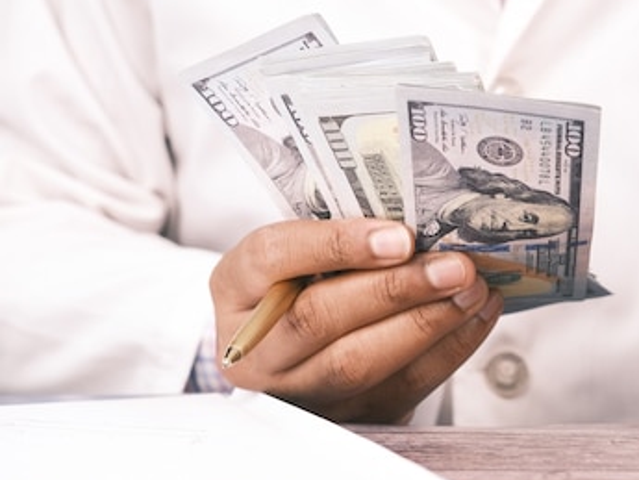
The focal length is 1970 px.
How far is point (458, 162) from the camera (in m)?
0.723
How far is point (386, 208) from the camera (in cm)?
74.7
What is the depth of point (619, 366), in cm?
91.7
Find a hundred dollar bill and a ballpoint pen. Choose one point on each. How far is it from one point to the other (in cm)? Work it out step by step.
Hundred dollar bill: pixel (504, 186), depth ≈ 73.9 cm
Ballpoint pen: pixel (263, 319), depth ≈ 72.6 cm
Gap across the image ≈ 10.1 cm
Depth gap = 73.9 − 72.6 = 1.3 cm
Total distance = √(gap across the image² + depth gap²) = √(10.1² + 1.3²) = 10.2 cm
